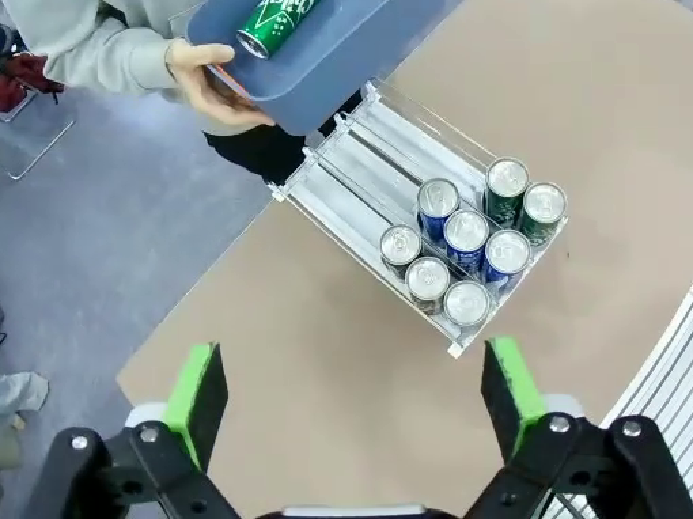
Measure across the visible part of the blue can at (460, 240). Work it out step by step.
Real span ~ 4.5 cm
Edge pixels: (445, 236), (483, 246)
Span in pixels = sqrt((483 - 445)**2 + (246 - 236)**2) = 39 px
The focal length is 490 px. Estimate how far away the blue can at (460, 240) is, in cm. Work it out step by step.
Distance from the camera = focal length * real span / span in pixels = 490 * 4.5 / 39 = 56.5 cm
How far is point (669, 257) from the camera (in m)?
0.613
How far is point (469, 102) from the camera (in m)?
0.768
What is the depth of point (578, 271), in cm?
63.8
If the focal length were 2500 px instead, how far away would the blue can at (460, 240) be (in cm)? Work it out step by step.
Distance from the camera = focal length * real span / span in pixels = 2500 * 4.5 / 39 = 288.5 cm
